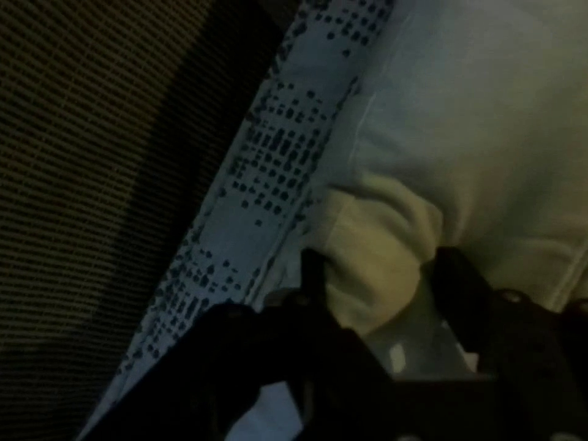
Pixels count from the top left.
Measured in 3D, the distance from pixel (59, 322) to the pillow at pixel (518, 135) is 26.8 cm.
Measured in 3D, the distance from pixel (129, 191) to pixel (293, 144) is 10.2 cm.
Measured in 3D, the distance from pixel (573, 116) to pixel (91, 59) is 21.8 cm.
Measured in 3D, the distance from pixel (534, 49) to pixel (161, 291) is 24.4 cm.
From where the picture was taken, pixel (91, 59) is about 23.2 cm away.
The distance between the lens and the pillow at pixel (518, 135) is 15.1 cm.
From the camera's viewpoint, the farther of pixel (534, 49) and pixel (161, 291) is pixel (161, 291).
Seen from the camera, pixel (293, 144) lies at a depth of 27.1 cm.
